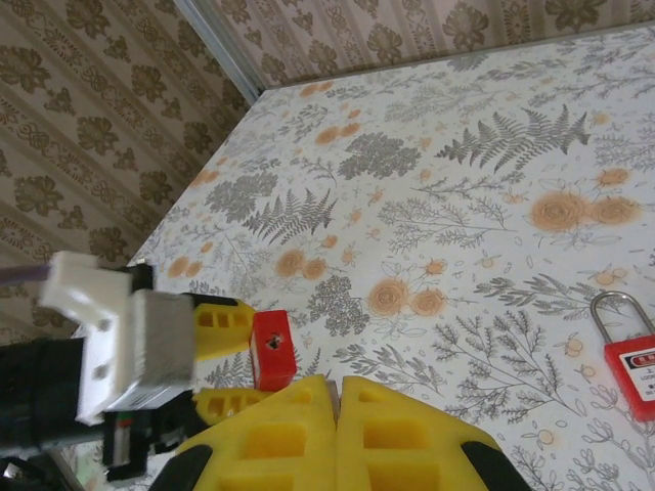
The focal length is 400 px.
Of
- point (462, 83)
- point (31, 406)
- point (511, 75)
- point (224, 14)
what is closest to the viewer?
point (31, 406)

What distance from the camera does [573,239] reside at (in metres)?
0.34

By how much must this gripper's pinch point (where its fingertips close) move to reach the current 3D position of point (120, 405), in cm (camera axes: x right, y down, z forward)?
(-8.8, 3.1, 7.0)

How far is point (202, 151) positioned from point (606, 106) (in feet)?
2.37

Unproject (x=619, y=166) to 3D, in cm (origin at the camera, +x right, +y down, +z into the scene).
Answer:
(26.1, -7.1, 35.6)

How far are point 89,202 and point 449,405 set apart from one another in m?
0.69

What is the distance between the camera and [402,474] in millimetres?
58

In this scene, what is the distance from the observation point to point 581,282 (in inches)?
12.32

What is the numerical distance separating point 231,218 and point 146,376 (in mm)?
480

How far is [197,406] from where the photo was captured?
20.9 centimetres

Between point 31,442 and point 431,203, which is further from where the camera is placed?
point 431,203

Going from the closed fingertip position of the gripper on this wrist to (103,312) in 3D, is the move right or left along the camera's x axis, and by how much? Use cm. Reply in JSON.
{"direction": "left", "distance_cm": 9.2}

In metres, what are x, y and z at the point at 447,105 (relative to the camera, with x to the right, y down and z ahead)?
(0.155, -0.185, 0.527)

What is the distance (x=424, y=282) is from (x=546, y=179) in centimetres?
15.6

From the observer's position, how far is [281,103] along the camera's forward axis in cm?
77.6

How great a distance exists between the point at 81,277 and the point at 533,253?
13.19 inches

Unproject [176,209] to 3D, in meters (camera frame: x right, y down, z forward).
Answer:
(-0.280, -0.066, 0.726)

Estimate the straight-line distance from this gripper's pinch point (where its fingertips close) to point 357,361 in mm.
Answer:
283

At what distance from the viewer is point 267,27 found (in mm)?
768

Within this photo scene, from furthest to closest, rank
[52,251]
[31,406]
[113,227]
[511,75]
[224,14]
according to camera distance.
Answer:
[224,14] → [113,227] → [52,251] → [511,75] → [31,406]

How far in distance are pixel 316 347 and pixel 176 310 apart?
9.59 inches

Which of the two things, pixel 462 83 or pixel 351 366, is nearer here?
pixel 351 366

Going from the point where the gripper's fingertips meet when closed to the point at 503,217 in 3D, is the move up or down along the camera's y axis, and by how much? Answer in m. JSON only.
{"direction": "up", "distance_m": 0.062}

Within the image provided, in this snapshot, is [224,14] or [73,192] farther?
[224,14]

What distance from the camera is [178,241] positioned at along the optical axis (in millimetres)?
651

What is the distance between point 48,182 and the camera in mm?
656

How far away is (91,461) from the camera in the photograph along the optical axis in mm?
451
